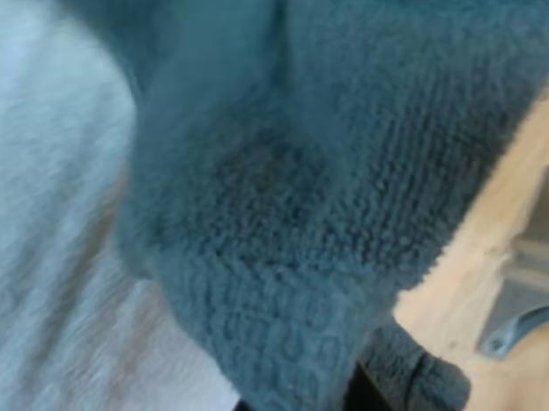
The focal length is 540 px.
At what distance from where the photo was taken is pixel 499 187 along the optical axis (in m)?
0.340

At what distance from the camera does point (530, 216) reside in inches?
13.74

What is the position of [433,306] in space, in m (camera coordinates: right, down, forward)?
(0.103, 0.066, 0.347)

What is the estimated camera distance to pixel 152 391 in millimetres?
319

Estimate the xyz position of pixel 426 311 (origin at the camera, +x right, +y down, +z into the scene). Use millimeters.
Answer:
(98, 69, 346)

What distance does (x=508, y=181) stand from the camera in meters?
0.341

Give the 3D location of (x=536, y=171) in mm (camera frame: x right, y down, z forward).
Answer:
(168, -22, 344)

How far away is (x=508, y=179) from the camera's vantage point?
1.117ft

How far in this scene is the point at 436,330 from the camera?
353 mm

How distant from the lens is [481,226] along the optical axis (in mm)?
343

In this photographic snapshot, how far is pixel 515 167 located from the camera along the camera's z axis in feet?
1.115

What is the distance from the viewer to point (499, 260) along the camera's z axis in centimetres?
35.4
